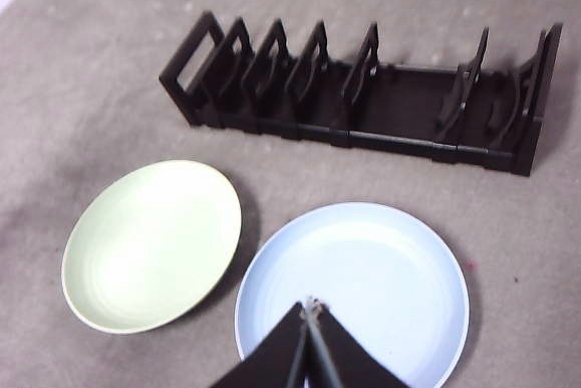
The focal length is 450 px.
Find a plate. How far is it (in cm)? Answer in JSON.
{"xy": [150, 248], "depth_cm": 49.7}
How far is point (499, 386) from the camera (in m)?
0.349
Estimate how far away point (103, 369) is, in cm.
43.7
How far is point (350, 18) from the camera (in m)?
0.608
